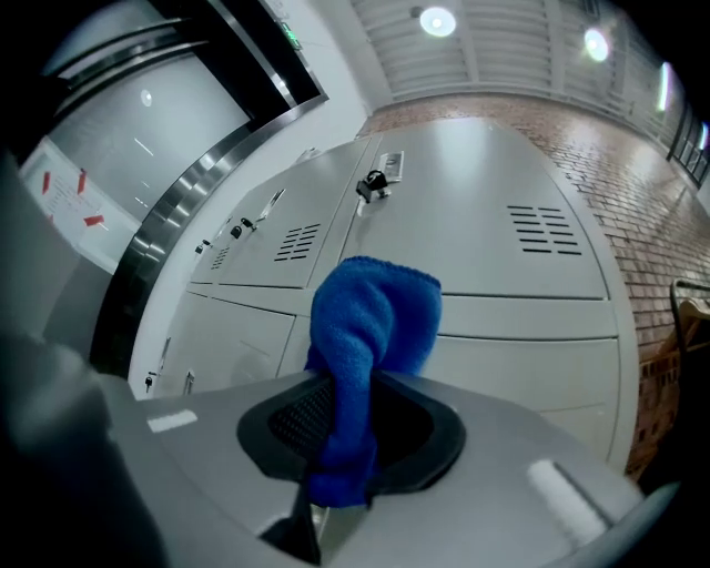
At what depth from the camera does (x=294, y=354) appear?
0.144 m

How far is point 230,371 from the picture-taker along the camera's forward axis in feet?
0.547

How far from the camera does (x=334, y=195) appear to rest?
0.831 feet

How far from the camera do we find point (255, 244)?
289 millimetres

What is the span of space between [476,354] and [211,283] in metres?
0.467

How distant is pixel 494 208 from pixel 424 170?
116 mm

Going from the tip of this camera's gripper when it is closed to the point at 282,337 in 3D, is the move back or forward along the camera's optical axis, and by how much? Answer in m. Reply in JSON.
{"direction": "forward", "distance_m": 0.052}

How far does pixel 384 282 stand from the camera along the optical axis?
104 millimetres

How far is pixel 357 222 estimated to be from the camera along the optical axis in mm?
196

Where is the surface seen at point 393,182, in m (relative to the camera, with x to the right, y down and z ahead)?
(0.051, -0.141, 0.211)

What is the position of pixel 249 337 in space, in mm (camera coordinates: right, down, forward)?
(-131, 67, 179)

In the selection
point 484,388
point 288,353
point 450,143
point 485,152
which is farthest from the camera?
point 450,143

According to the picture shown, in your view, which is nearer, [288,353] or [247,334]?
[288,353]

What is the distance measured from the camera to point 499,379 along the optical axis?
7.7 cm

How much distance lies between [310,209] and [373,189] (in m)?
0.124

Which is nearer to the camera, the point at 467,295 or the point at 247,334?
the point at 467,295

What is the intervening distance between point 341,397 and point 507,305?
0.419 ft

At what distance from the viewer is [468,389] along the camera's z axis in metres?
0.082

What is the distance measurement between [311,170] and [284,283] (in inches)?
13.34

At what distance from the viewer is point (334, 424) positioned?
0.088 m

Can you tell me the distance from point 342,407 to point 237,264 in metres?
0.316

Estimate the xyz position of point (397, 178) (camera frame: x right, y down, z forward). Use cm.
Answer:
(5.9, -15.0, 21.3)

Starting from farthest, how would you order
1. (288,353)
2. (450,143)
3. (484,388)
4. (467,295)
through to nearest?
1. (450,143)
2. (288,353)
3. (467,295)
4. (484,388)

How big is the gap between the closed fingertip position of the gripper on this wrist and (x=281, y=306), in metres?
0.110

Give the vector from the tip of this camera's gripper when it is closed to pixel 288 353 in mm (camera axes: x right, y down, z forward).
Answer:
(-58, 14, 40)

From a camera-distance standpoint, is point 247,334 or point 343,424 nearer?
point 343,424

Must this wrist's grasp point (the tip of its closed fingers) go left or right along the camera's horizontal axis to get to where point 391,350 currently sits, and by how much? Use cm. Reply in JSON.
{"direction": "right", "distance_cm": 3.0}
